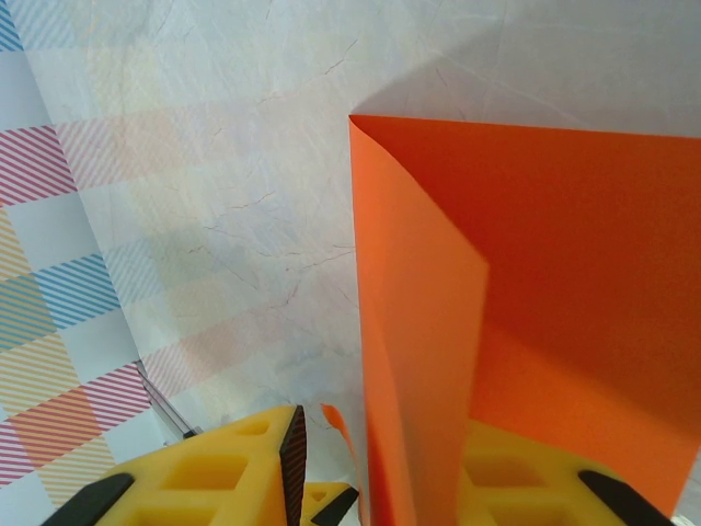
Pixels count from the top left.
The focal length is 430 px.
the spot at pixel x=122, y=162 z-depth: 326 millimetres
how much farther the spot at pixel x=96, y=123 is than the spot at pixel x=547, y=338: 246 millimetres
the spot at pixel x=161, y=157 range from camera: 257 millimetres
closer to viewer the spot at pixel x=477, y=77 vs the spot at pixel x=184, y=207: The spot at pixel x=477, y=77
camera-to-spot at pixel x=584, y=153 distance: 80 millimetres
